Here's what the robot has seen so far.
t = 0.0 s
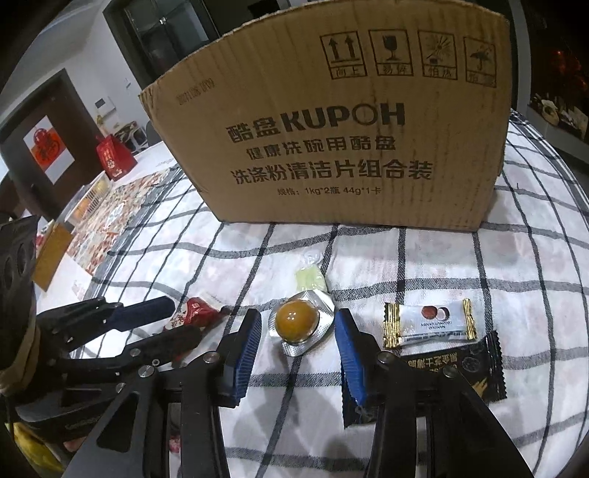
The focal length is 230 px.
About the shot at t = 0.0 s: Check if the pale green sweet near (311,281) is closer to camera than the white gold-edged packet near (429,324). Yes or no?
No.
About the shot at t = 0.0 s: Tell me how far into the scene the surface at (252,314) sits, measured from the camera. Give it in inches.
4.5
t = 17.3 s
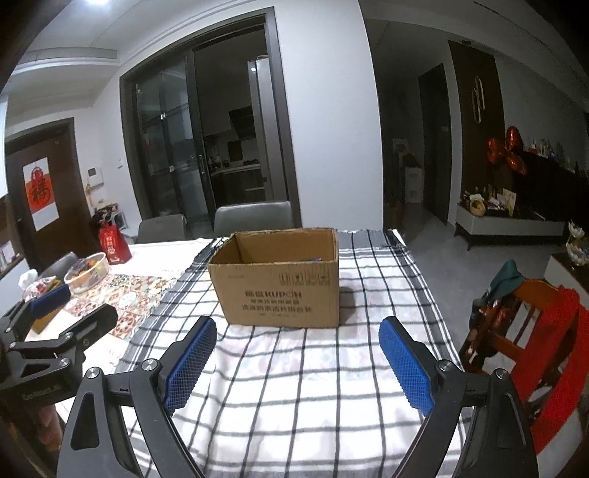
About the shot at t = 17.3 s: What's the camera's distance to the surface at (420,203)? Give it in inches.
126.7
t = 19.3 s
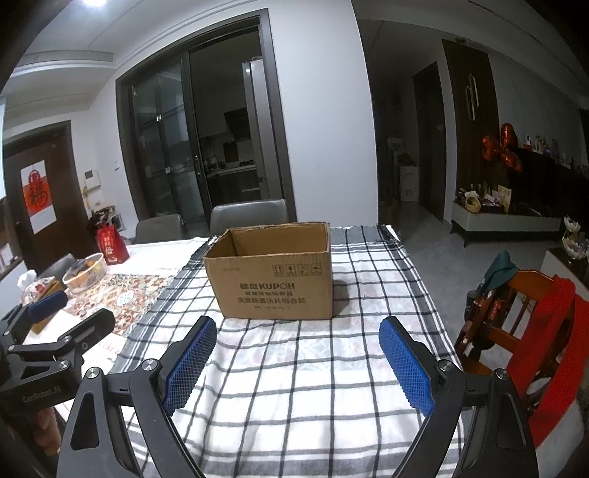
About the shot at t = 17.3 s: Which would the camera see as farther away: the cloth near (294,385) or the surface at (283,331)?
surface at (283,331)
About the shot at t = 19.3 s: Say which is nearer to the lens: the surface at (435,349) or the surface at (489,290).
surface at (435,349)
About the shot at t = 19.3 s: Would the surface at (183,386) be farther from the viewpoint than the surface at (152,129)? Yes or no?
No.
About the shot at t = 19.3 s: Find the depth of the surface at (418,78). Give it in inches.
86.0
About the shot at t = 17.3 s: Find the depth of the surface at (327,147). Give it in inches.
53.4
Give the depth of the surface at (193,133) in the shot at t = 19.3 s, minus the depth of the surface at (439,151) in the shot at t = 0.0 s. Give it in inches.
54.9
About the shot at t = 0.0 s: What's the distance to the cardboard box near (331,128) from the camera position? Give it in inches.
4.2
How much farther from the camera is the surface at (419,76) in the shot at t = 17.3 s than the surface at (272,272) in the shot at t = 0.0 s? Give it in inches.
82.5
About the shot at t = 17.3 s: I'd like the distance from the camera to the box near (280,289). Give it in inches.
15.1
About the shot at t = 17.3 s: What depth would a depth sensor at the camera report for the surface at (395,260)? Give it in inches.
23.6
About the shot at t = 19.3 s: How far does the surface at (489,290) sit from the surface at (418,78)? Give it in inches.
133.3
